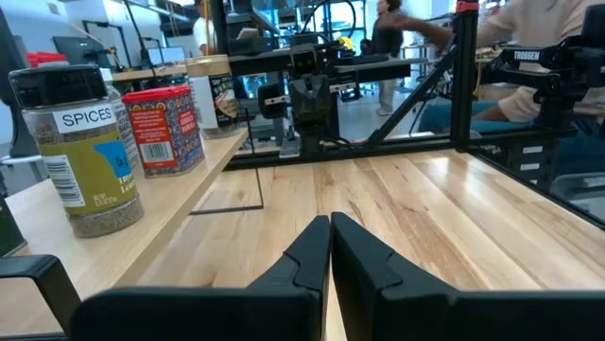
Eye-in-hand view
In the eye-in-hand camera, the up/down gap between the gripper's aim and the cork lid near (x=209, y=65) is 5.1 centimetres up.
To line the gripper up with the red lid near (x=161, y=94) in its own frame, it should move 14.6 centimetres left and 2.8 centimetres up.
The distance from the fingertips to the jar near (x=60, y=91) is 18.7 centimetres.
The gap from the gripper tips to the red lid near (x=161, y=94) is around 24.7 centimetres.
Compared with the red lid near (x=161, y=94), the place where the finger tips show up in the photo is lower.
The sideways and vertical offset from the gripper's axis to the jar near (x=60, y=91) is 15.8 centimetres left and 4.0 centimetres up.
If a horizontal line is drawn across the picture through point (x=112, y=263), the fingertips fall above it.
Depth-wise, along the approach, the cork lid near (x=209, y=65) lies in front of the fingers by 35.9 centimetres.
